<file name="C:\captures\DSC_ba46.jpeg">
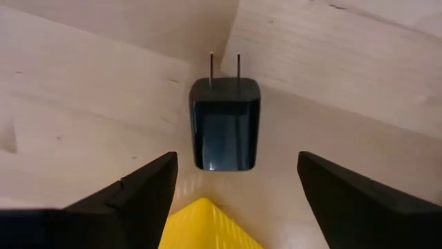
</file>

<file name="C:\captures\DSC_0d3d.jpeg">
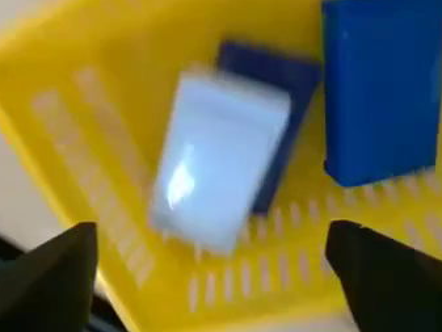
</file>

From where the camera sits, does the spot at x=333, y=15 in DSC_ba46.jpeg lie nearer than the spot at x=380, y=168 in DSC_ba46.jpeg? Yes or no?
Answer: yes
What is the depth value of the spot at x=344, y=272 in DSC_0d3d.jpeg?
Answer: 10.5 cm
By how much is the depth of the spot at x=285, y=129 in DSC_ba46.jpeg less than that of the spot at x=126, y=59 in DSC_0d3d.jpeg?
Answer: 2.5 cm
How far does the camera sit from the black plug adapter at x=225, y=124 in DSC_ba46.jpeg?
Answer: 10.0 cm
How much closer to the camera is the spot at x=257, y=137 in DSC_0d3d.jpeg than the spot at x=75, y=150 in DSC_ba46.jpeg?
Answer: 2.1 cm
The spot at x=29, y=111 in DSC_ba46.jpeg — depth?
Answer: 13.6 cm
